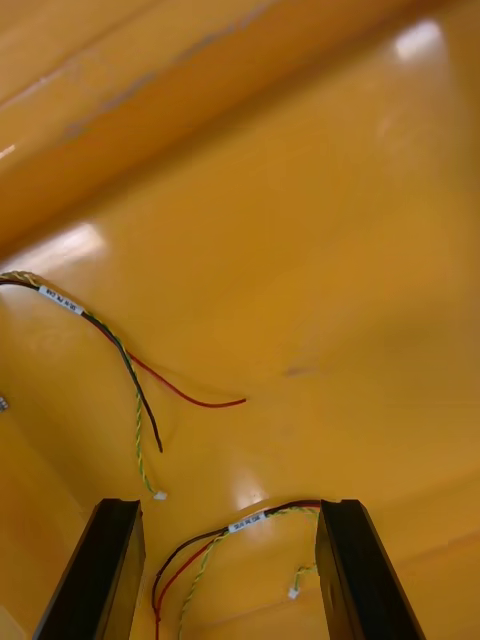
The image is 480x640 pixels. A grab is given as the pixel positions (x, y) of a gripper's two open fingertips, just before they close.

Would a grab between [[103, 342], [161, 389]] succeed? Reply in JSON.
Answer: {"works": false, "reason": "slips"}

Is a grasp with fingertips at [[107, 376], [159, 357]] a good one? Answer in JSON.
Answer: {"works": true}

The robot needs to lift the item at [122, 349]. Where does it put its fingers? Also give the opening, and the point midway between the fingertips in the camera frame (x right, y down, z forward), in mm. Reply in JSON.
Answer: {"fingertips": [[111, 373], [155, 358]], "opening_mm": 25, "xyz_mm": [-52, 24, 206]}

